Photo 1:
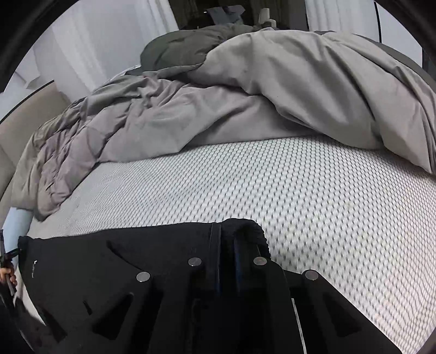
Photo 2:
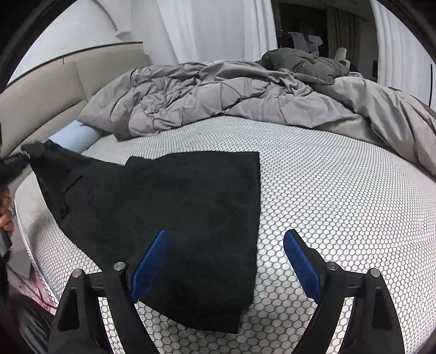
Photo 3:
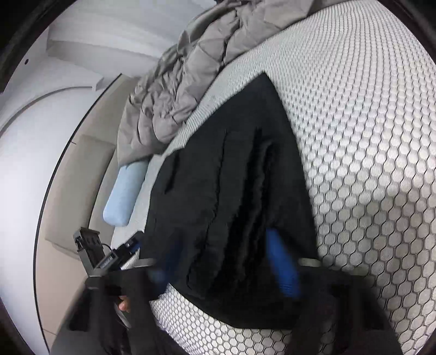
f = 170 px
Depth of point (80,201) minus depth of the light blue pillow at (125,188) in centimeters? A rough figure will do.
14 centimeters
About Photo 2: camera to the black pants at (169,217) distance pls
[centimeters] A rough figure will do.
22 centimeters
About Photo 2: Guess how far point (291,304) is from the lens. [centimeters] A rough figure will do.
12 centimeters
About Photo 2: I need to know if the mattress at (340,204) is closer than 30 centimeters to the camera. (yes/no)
Yes
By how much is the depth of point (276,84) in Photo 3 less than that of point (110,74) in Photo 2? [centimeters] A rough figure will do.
89 centimeters
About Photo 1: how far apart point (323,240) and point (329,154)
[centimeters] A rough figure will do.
16 centimeters
